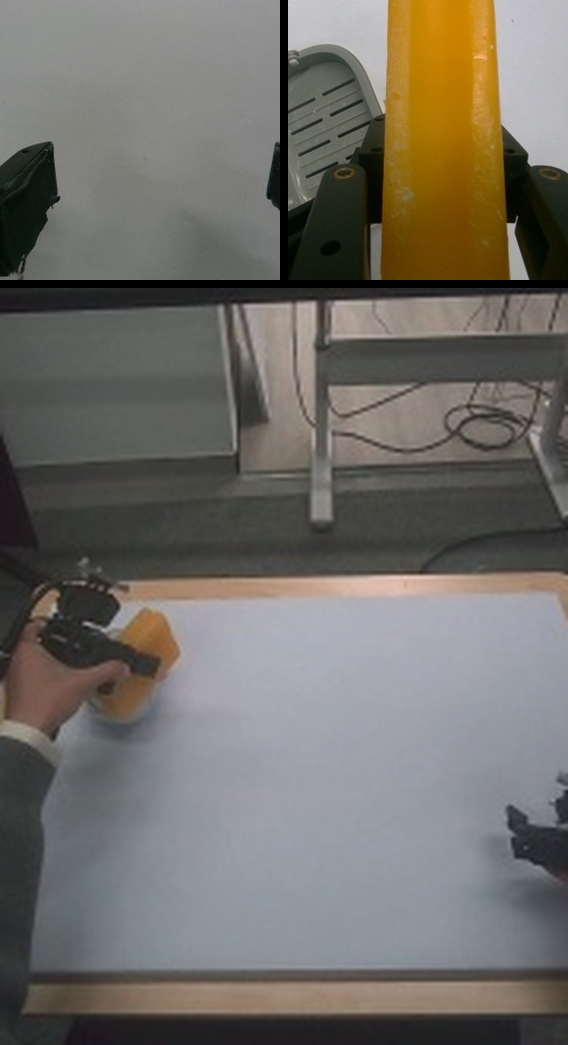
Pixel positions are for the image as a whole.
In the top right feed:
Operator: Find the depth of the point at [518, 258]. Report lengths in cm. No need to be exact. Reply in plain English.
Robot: From where the picture was taken, the point at [518, 258] is about 21cm away.
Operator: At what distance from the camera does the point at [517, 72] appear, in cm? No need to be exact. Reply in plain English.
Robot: The range from the camera to the point at [517, 72] is 25cm.
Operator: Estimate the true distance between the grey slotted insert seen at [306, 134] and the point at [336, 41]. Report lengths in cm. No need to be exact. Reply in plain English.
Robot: The Euclidean distance from the grey slotted insert seen at [306, 134] to the point at [336, 41] measures 10cm.
